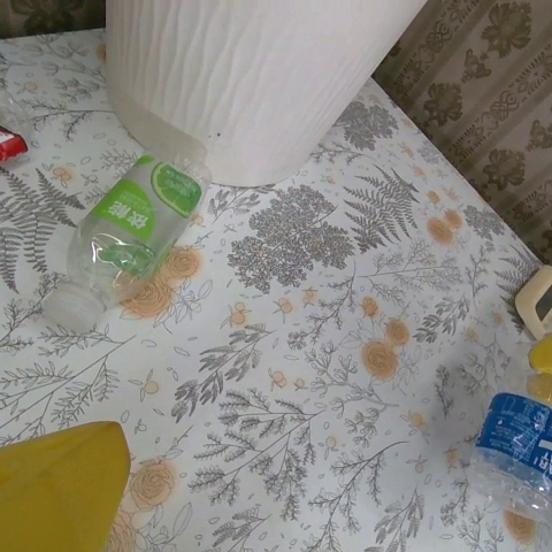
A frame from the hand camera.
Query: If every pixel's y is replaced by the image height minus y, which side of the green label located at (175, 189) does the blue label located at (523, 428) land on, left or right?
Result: right
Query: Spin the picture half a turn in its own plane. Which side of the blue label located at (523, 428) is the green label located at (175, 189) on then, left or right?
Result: right
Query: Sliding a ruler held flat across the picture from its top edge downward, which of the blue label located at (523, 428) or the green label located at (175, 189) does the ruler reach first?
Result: the green label
